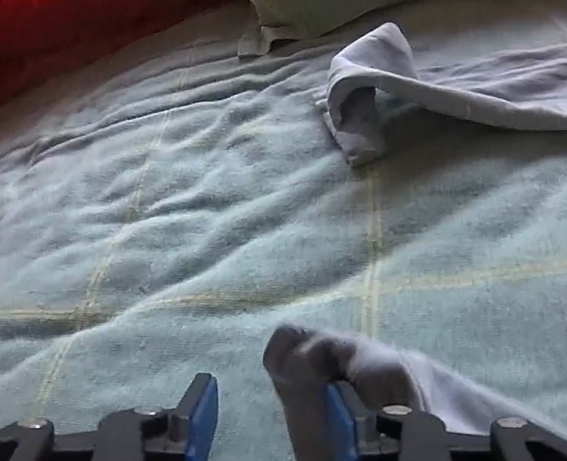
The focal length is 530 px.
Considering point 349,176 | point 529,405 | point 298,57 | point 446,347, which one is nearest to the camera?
point 529,405

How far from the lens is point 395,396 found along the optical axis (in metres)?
0.14

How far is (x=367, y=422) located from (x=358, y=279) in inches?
5.38

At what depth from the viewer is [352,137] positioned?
1.022ft

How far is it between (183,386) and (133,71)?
406 millimetres

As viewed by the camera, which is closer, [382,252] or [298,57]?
[382,252]

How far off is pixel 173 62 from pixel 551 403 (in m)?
0.46

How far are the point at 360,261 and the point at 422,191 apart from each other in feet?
0.17

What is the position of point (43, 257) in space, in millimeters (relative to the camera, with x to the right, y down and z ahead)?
(-163, 16, 334)

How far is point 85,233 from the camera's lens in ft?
1.10

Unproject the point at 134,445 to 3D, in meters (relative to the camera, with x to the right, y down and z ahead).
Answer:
(-0.026, 0.037, 0.084)

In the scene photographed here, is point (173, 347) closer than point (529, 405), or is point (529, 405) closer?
point (529, 405)

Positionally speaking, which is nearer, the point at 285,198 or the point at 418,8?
the point at 285,198

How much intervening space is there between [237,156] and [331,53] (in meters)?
0.14

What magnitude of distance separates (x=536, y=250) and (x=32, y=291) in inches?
11.26

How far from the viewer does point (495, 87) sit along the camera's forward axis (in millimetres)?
307

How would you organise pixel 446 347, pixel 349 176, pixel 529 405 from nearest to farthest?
pixel 529 405
pixel 446 347
pixel 349 176

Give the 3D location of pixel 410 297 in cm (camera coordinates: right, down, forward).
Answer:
(5.4, 2.8, 22.0)

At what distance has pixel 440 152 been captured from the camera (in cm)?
28.3

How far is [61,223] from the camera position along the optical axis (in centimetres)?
35.7

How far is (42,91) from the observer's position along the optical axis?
0.60 metres

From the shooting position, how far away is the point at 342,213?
0.895 ft

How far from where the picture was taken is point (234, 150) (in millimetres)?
350
